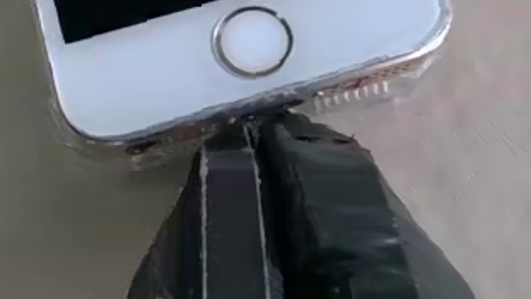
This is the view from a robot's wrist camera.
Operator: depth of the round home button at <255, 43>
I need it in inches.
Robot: 3.7
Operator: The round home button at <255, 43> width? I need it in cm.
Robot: 1.1
